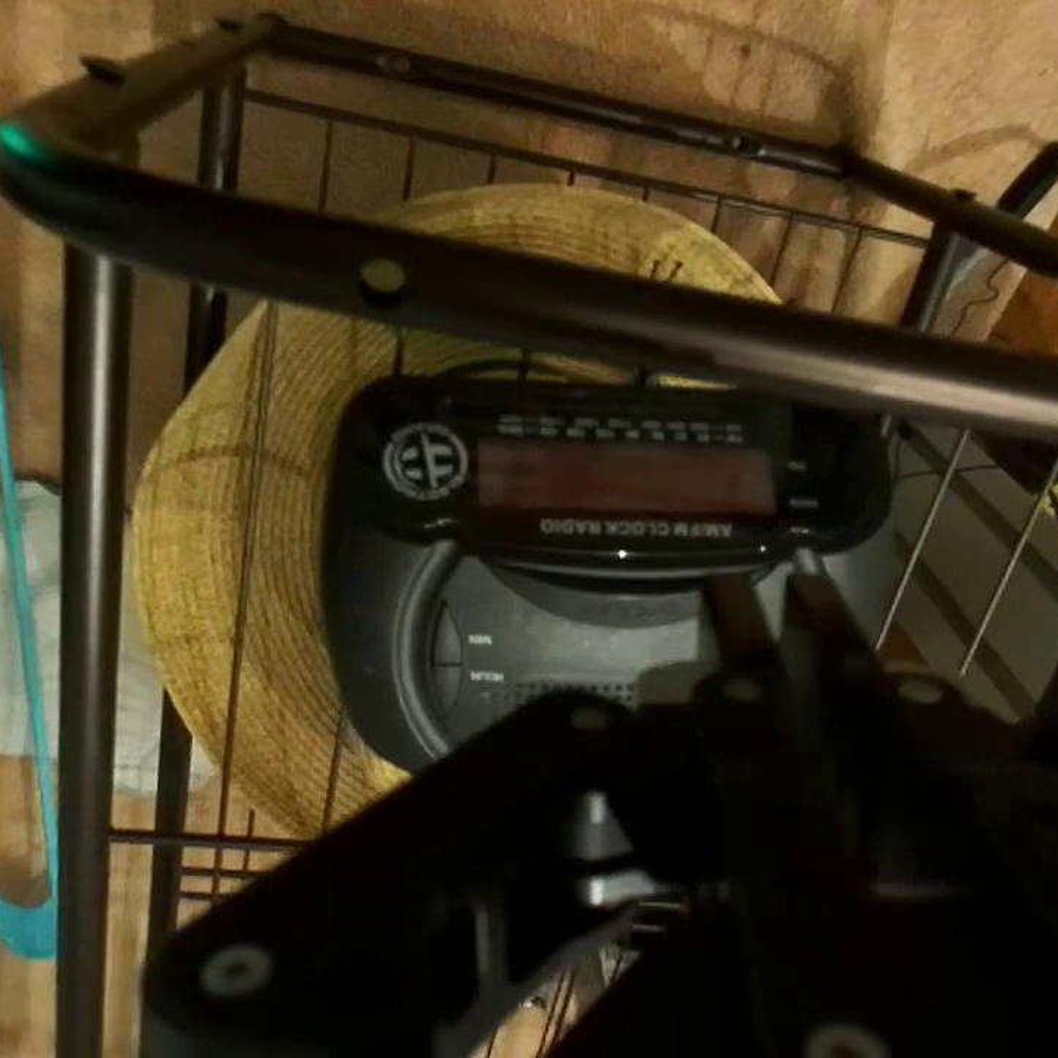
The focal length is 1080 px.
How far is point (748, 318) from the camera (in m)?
0.18
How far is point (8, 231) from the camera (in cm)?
53.1
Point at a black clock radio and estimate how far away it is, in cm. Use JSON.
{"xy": [540, 501], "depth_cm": 24.1}
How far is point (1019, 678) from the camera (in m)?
0.43
